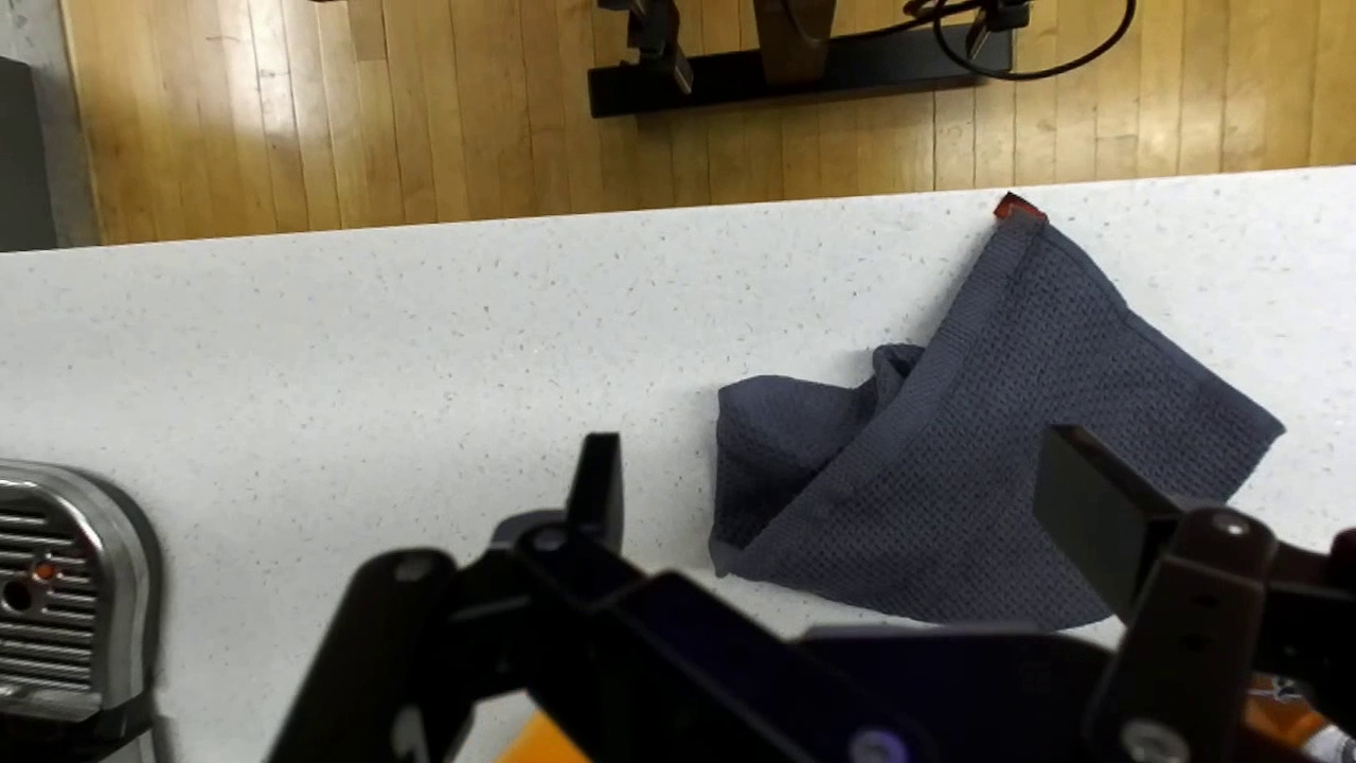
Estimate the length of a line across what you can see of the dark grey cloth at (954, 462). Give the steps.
Real size ≈ 19.7 cm
Endpoints: (820, 593), (1122, 299)
Size in the image = √((1122 − 820)² + (593 − 299)²) = 421 px
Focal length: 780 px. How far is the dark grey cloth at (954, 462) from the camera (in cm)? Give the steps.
Distance = focal length × real size ÷ size in the image = 780 × 19.7 ÷ 421 = 36.5 cm
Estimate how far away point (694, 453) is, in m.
0.421
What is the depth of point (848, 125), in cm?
129.4
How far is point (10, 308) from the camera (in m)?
0.460
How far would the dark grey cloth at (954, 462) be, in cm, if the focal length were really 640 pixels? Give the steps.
Distance = focal length × real size ÷ size in the image = 640 × 19.7 ÷ 421 = 29.9 cm
